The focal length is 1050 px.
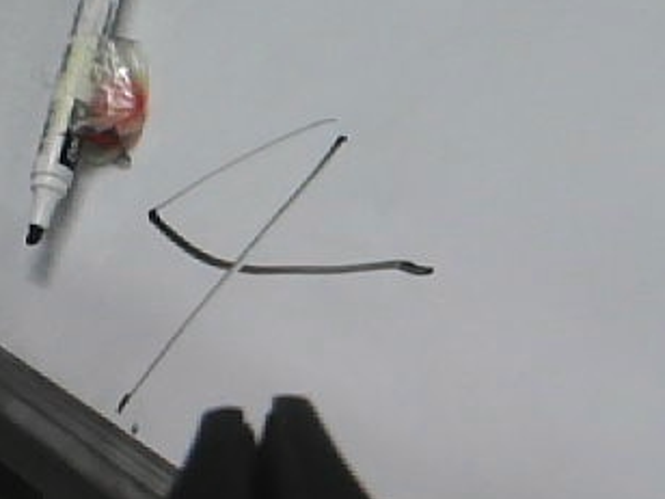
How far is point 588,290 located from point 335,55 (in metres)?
0.133

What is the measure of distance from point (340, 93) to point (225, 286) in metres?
0.080

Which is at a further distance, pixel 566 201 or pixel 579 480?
pixel 566 201

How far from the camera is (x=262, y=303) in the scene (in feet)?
1.146

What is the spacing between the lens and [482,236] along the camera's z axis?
1.078ft

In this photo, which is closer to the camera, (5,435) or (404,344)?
(404,344)

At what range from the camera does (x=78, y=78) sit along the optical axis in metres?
0.400

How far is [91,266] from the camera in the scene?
38.4 cm

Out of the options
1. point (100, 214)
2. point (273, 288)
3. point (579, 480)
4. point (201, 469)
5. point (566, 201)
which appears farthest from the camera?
point (100, 214)

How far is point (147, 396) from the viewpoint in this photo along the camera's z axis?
1.146 ft

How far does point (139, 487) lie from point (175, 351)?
0.047 m

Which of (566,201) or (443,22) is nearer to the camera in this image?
(566,201)

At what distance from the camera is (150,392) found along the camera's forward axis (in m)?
0.349

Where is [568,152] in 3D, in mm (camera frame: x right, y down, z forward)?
(72, -30, 330)

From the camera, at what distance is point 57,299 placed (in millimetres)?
383

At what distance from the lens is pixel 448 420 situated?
30.8cm

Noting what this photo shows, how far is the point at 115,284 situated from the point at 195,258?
0.032 metres

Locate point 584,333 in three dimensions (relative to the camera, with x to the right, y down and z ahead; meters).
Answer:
(0.070, 0.023, 0.303)

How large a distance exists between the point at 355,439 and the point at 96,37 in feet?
0.642

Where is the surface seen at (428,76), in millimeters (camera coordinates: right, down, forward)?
(33, -59, 364)

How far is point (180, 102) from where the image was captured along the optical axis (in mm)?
405

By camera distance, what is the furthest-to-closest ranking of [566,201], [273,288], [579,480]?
[273,288] > [566,201] > [579,480]

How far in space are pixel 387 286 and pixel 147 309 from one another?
8.8cm
